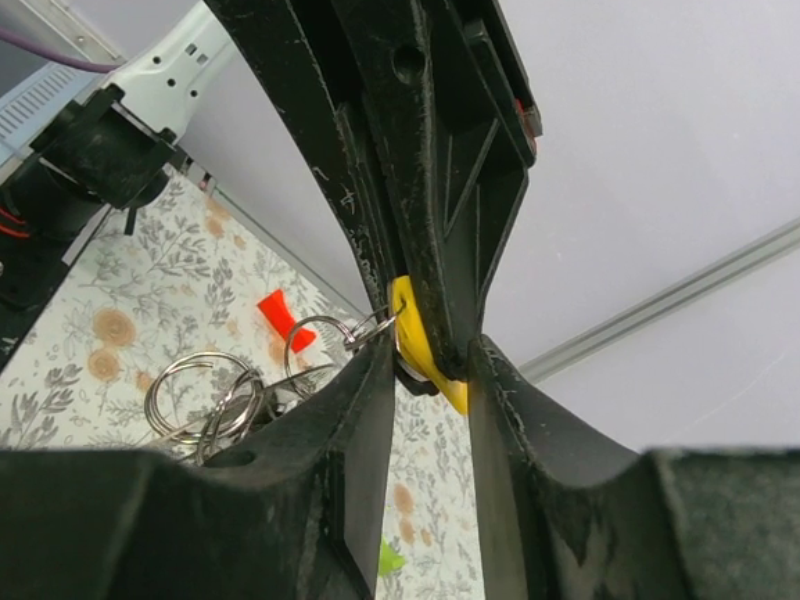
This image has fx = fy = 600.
teleop check: sideways distance from claw to the yellow tag located at (408, 323)? -> 0.2 in left.
